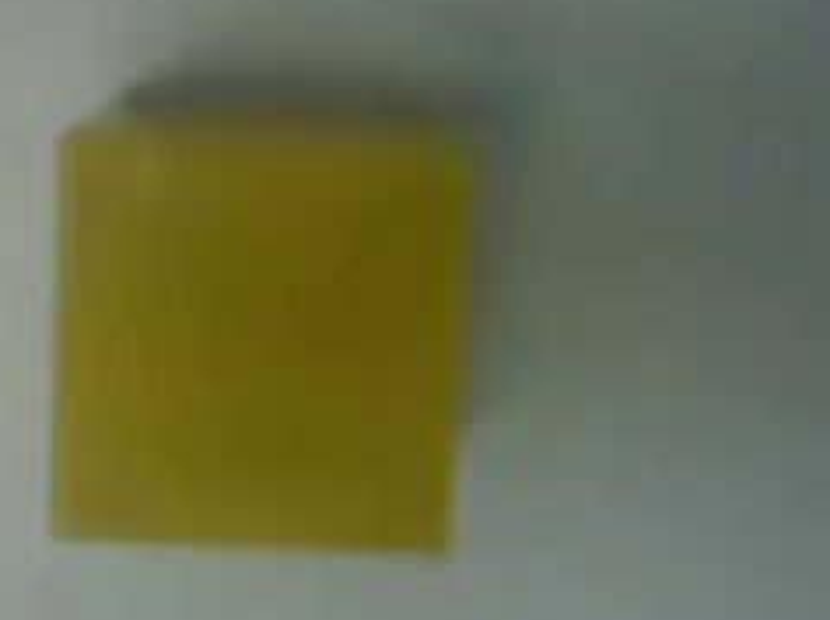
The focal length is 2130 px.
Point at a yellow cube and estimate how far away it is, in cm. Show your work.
Position in the image: (260, 331)
Edges: (56, 304), (466, 318)
Size in the image = √((466 − 56)² + (318 − 304)²) = 410 px
Actual size ≈ 4.0 cm
Depth = focal length × actual size ÷ size in the image = 2130 × 4.0 ÷ 410 = 20.8 cm
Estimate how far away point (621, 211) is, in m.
0.24
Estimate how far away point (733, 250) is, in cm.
24.6
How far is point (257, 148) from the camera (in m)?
0.21
